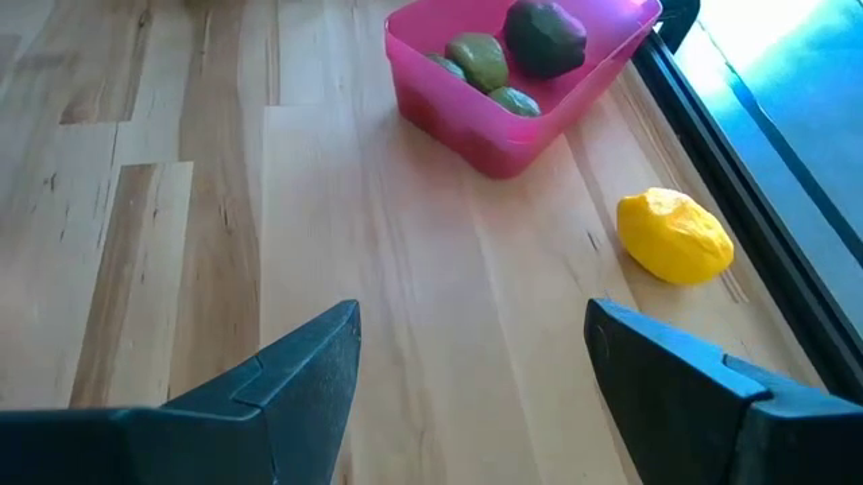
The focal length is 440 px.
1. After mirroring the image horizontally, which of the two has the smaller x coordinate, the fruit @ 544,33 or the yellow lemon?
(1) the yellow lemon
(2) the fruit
1
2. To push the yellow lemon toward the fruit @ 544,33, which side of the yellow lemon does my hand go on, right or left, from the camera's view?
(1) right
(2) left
1
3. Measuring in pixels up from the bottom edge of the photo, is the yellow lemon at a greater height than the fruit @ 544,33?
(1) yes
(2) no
2
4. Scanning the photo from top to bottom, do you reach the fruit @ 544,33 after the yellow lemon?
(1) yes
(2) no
2
